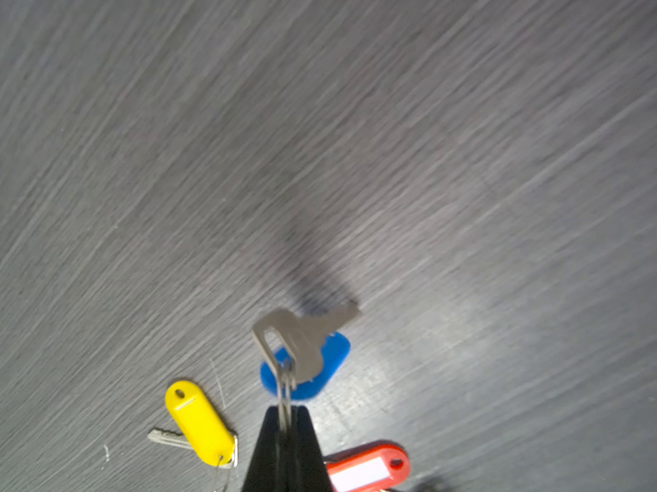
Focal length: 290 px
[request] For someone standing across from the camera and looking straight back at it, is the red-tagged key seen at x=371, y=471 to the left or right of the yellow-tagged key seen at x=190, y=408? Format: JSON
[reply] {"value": "left"}
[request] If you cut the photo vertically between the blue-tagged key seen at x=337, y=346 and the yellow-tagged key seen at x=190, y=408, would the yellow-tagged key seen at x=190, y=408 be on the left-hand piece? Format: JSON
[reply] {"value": "yes"}
